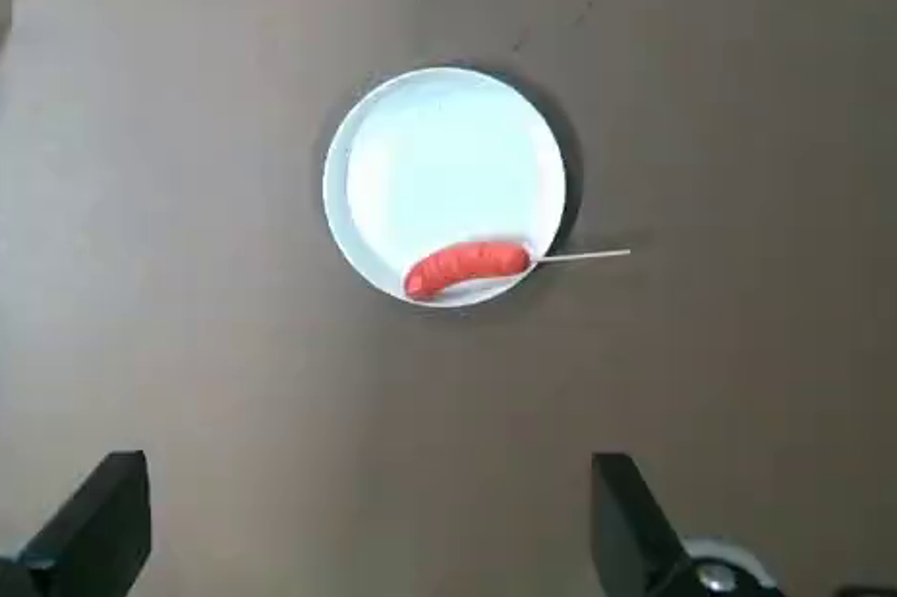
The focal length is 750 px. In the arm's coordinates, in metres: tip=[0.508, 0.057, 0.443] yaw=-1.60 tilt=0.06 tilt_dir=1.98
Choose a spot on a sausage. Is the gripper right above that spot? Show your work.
Sausage: at (455, 263)
Spot straight below the gripper: (435, 190)
Offset right in the image: about 0.016 m
Offset up in the image: about -0.053 m
Image right, in the arm's axes = (cos(yaw), sin(yaw)) = (cos(-1.60), sin(-1.60)) = (-0.029, -1.000)
Image up, in the arm's axes = (-sin(yaw), cos(yaw)) = (1.000, -0.029)
Move = offset right * image right + offset up * image up = 0.016 * (-0.029, -1.000) + (-0.053) * (1.000, -0.029) = (-0.053, -0.014) m
New position = tip + move = (0.508, 0.057) + (-0.053, -0.014) = (0.455, 0.043) m
Length of the move = sqrt((-0.053)^2 + (-0.014)^2) = 0.055 m
Lined up (within 0.02 m)? 0.055 >= 0.02, so no
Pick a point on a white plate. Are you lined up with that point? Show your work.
White plate: at (445, 157)
Spot straight below the gripper: (435, 190)
Offset right in the image: about 0.008 m
Offset up in the image: about 0.026 m
Image right, in the arm's axes = (cos(yaw), sin(yaw)) = (cos(-1.60), sin(-1.60)) = (-0.029, -1.000)
Image up, in the arm's axes = (-sin(yaw), cos(yaw)) = (1.000, -0.029)
Move = offset right * image right + offset up * image up = 0.008 * (-0.029, -1.000) + 0.026 * (1.000, -0.029) = (0.026, -0.009) m
New position = tip + move = (0.508, 0.057) + (0.026, -0.009) = (0.534, 0.048) m
Length of the move = sqrt(0.026^2 + (-0.009)^2) = 0.028 m
Lined up (within 0.02 m)? 0.028 >= 0.02, so no
